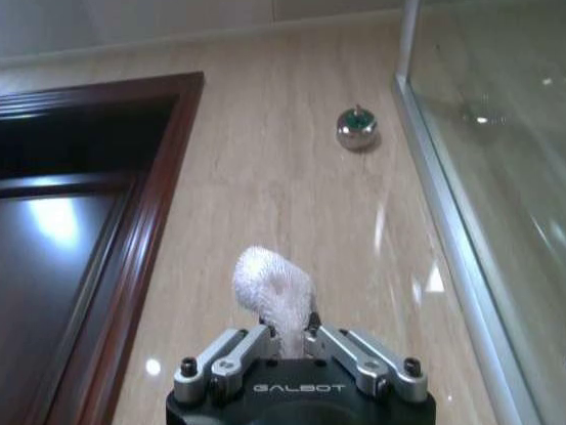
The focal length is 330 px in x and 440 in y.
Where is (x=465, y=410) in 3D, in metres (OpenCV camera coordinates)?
(0.228, 0.186, 0.423)

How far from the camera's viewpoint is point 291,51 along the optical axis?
1.003 metres

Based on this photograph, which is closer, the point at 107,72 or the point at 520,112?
the point at 520,112

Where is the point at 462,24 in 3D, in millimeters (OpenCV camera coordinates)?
(310, -245, 585)

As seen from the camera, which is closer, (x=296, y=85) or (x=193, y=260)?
(x=193, y=260)

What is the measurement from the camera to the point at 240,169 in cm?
72.6

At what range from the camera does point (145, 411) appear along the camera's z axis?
45.4 cm

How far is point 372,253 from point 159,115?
66.0cm

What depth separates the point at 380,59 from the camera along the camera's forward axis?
3.057ft

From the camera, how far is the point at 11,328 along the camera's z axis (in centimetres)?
66.6

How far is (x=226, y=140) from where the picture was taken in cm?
78.9

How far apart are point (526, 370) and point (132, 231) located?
63.5 centimetres

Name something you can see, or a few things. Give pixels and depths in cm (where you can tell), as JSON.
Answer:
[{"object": "metal wall hook", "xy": [356, 129], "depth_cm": 72.7}, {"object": "towel", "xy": [274, 286]}]

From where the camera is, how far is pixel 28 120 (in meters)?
0.926

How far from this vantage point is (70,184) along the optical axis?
917 mm

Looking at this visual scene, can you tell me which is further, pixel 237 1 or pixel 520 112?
pixel 237 1

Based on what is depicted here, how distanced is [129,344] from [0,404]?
0.980ft

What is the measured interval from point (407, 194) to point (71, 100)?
3.001 feet
